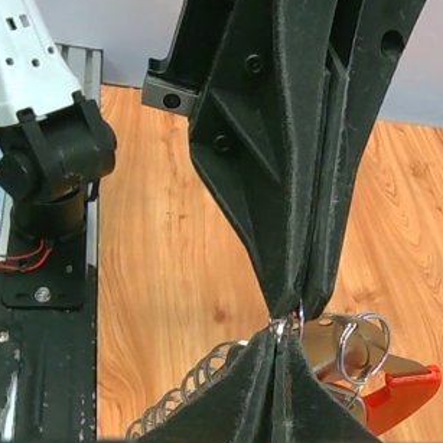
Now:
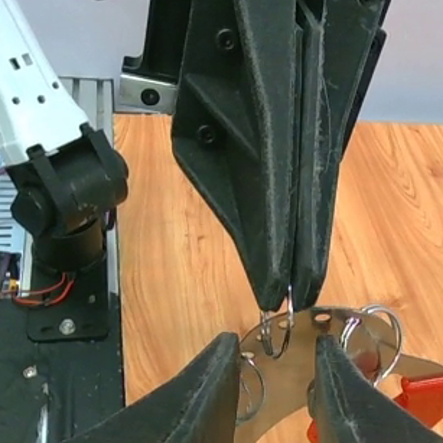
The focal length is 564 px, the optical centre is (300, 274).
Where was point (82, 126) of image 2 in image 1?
[75, 94]
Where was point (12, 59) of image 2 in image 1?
[9, 19]
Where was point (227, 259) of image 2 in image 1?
[207, 239]
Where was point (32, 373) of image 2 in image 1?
[4, 338]
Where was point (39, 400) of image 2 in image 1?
[10, 366]
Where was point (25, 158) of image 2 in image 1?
[14, 120]
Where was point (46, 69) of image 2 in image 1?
[43, 33]
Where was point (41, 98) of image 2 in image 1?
[35, 62]
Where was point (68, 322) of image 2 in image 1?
[44, 290]
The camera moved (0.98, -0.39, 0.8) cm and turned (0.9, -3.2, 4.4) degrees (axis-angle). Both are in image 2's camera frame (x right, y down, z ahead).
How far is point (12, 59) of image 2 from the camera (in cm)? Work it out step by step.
Match in image 1: (9, 19)
Lens distortion: too large to triangulate
Estimated depth ≈ 41.4 cm
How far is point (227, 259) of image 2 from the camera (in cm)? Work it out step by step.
Match in image 1: (207, 239)
Lens distortion: small
Without the rotation = (207, 239) rotated by (-0.9, 3.2, -4.4) degrees = (237, 254)
Shift in x = 237 - 227 = 10 px
Pixels from centre = 237 - 300 = -63 px
Depth = (focal length × move right - pixels from centre × move ahead) / shift = (564 × 0.98 - (-63) × 0.8) / 10 = (552.72 - (-50.4)) / 10 = 603.12 / 10 = 60.3 cm
